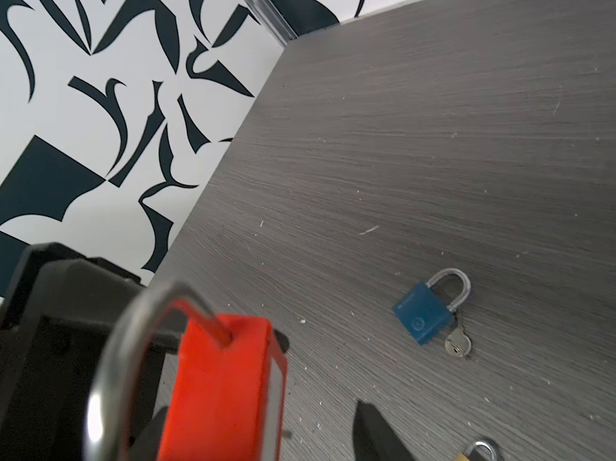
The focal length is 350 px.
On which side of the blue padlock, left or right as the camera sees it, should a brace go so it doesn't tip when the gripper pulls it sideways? left
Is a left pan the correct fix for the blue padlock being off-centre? no
